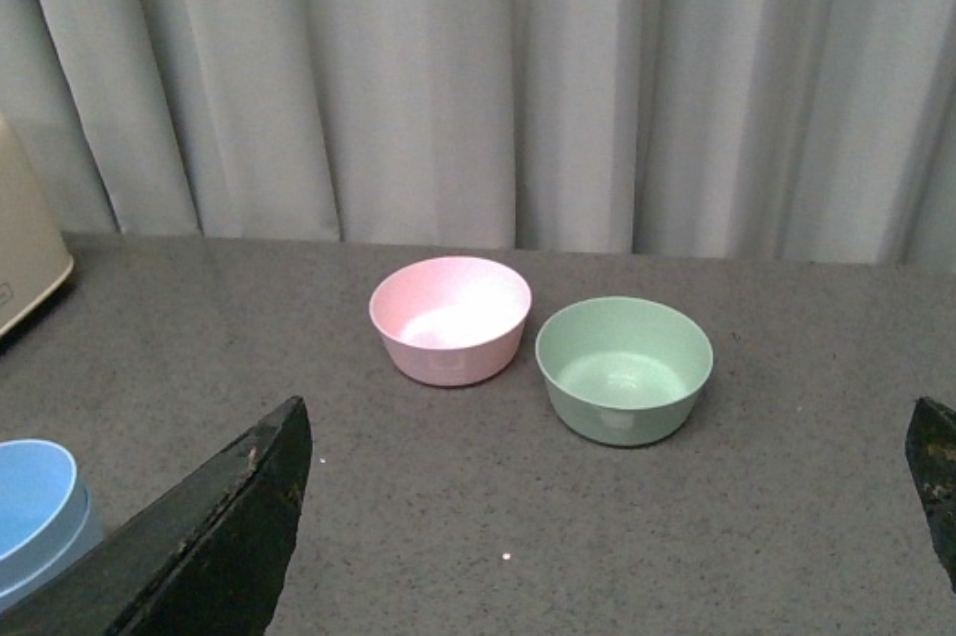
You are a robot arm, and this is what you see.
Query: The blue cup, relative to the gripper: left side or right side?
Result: left
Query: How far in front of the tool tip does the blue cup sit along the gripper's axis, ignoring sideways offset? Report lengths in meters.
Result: about 0.134 metres
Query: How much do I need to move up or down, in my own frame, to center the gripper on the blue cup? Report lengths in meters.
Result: 0.189 metres down
